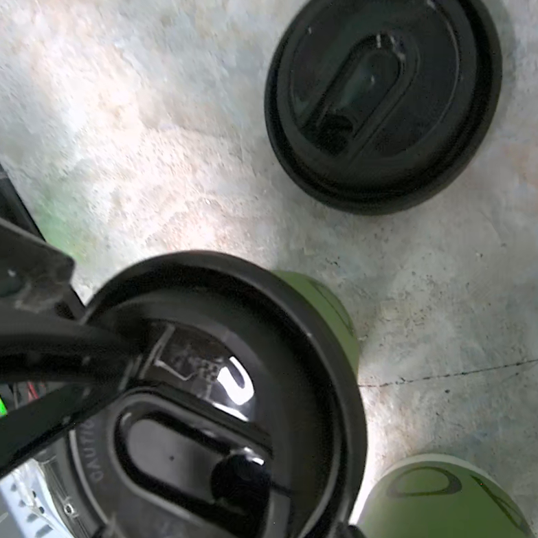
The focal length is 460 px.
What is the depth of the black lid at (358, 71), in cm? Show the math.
True size ≈ 8.2 cm
Endpoints: (287, 30), (479, 142)
Apparent size = √((479 - 287)² + (142 - 30)²) = 222 px
Distance from the camera = focal length × true size / apparent size = 460 × 8.2 / 222 = 17.0 cm
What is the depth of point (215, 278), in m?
0.117
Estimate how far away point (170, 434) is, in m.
0.112
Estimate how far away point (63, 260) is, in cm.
13.3
